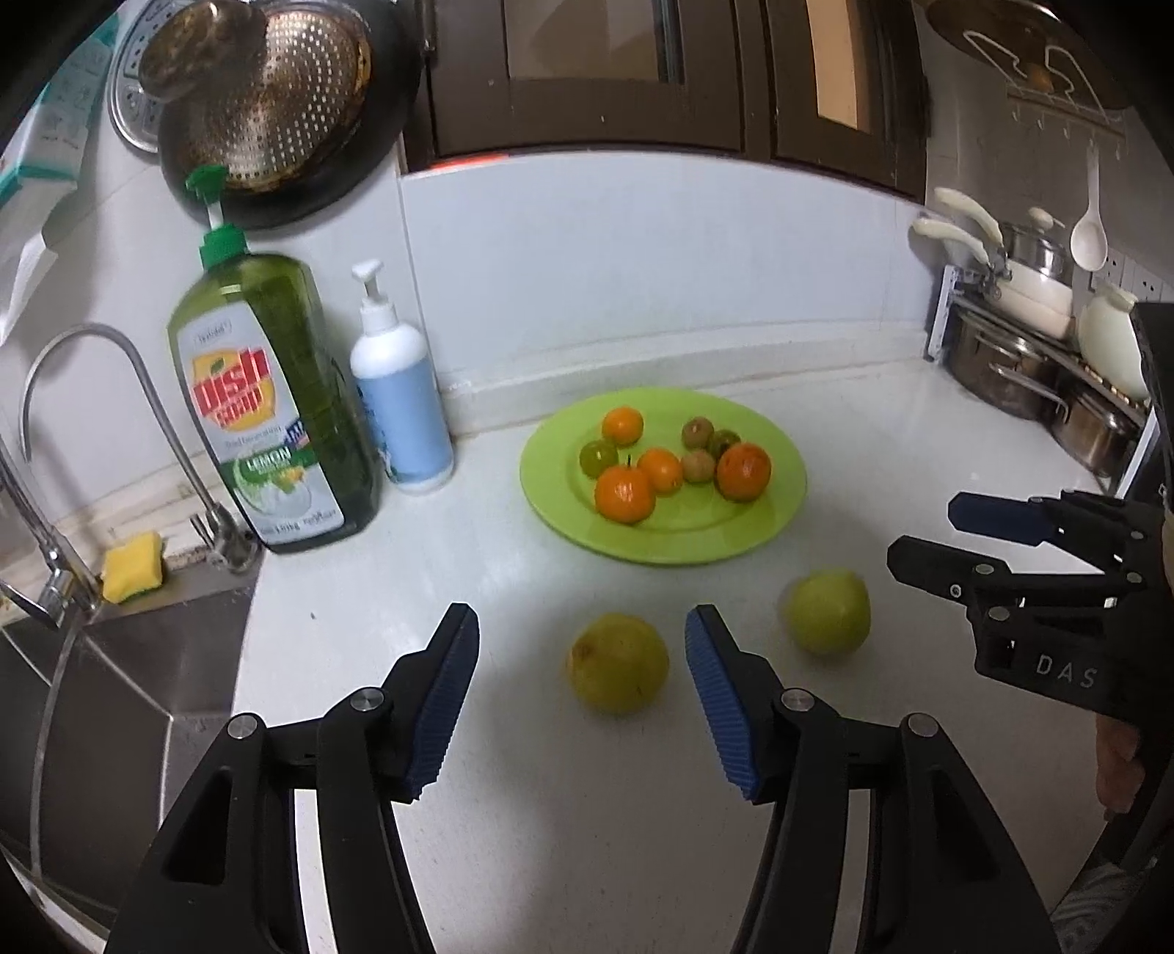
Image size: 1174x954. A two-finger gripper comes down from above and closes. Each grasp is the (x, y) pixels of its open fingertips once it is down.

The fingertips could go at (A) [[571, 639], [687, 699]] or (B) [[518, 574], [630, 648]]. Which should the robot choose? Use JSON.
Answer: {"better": "A", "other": "finger_hits_object"}

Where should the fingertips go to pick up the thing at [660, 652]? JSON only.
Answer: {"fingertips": [[550, 676], [689, 677]]}

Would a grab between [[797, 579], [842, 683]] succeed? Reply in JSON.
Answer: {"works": true}

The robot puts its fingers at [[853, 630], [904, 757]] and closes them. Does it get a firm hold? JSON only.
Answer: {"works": false, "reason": "finger_hits_object"}

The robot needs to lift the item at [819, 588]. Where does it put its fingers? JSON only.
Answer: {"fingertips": [[772, 598], [875, 658]]}

